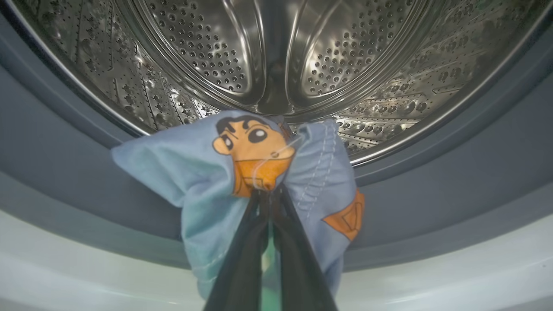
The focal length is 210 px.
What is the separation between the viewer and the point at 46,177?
0.095 metres

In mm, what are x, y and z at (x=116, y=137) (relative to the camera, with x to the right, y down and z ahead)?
(-112, -10, 145)

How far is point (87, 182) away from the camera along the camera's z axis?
10.8cm

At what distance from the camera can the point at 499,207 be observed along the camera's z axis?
0.299 feet

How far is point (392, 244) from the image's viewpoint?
4.33 inches

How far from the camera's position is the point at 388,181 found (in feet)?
0.468

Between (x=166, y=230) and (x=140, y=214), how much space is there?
17mm

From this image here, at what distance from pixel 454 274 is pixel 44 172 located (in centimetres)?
23.8

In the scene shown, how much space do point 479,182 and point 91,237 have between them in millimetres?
195

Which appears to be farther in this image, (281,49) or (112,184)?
(281,49)

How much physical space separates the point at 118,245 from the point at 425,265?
0.563 ft

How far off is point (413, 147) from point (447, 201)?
46mm

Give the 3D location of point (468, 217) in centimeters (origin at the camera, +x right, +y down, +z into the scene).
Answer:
(9.4, 3.2, 9.9)

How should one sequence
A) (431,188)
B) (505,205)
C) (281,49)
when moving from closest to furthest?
(505,205) → (431,188) → (281,49)

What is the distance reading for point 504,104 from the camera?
0.343 ft

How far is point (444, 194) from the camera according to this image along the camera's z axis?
11.3 centimetres

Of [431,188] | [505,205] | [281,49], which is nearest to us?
[505,205]

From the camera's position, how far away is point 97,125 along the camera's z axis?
0.138 metres

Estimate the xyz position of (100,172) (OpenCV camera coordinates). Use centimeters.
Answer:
(-10.1, 1.2, 11.7)

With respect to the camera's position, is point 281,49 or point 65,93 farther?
point 281,49

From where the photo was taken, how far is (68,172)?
0.104 metres
